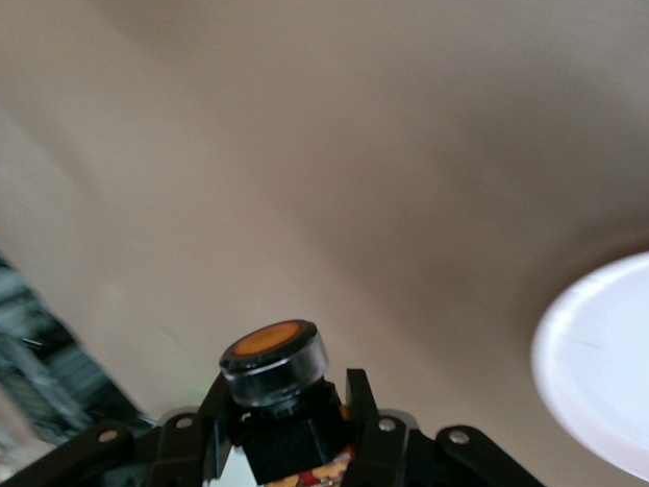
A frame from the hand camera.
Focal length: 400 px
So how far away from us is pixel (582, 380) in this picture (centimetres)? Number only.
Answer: 29
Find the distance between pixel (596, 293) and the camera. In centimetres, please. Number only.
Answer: 26
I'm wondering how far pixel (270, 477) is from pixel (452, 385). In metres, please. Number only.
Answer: 0.27
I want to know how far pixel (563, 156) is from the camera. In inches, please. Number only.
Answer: 10
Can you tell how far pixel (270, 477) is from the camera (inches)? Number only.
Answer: 5
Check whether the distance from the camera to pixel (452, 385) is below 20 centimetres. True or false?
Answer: false
